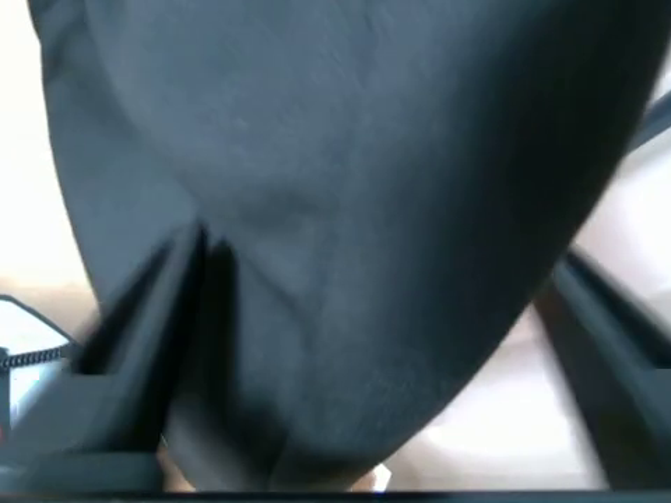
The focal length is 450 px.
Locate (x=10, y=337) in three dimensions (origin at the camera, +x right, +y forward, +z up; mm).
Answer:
(-578, 778, -153)

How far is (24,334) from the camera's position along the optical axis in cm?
78.6

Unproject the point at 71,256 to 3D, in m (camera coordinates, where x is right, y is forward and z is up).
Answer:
(-0.634, 1.063, -0.012)

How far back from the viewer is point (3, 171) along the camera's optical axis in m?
1.066

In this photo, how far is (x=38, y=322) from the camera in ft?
2.615

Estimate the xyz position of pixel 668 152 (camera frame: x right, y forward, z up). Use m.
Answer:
(0.363, 0.489, 0.107)

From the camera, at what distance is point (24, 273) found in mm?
1012

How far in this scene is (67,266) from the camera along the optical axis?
3.449ft

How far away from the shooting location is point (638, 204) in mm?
528

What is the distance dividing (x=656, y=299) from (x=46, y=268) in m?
1.168

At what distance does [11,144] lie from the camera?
1.094 meters

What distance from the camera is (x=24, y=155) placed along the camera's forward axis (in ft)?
3.600

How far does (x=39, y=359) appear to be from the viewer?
2.510 ft
